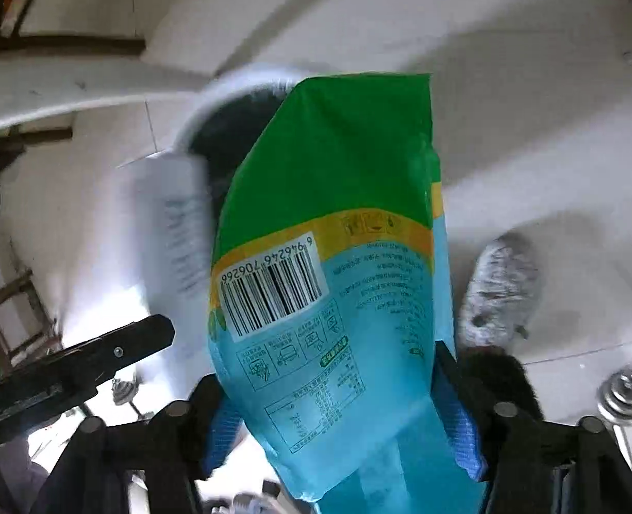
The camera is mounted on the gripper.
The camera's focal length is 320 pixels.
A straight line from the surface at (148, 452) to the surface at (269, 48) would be 54.0 cm long.
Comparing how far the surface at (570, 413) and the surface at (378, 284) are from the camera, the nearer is the surface at (378, 284).
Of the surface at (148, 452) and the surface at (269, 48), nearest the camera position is the surface at (148, 452).
